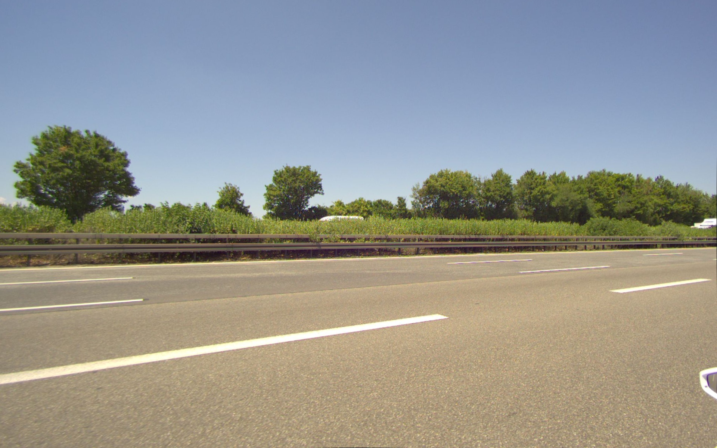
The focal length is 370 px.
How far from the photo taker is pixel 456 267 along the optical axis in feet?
46.5

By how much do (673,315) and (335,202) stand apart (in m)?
40.1

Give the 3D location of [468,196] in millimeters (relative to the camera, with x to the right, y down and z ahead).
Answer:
(16284, -4430, 55631)

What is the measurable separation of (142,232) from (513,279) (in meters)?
13.7

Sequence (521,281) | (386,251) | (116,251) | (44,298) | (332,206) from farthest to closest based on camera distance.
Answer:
(332,206)
(386,251)
(116,251)
(521,281)
(44,298)

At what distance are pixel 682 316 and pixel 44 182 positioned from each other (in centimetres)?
3963

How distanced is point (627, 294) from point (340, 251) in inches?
525

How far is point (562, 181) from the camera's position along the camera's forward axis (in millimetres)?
68467

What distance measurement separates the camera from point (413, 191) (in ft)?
171

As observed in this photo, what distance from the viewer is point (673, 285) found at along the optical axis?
10.2 metres

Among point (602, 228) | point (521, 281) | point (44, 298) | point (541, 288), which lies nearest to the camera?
point (44, 298)

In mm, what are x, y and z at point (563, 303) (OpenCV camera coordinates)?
(4204, 1529, 7642)

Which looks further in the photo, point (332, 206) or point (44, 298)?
point (332, 206)

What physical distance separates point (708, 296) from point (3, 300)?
1505 cm

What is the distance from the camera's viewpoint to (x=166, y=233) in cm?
1497

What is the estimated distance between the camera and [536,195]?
2502 inches

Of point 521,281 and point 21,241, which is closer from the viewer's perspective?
point 521,281

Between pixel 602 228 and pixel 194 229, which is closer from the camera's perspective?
pixel 194 229

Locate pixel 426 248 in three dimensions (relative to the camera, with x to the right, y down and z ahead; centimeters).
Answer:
(412, 130, 2328)

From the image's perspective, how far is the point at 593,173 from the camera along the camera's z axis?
75.9 m

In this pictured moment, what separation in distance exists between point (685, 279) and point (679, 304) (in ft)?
17.4

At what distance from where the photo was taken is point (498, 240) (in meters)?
24.6

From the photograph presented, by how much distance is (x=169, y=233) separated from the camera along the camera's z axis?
15012mm
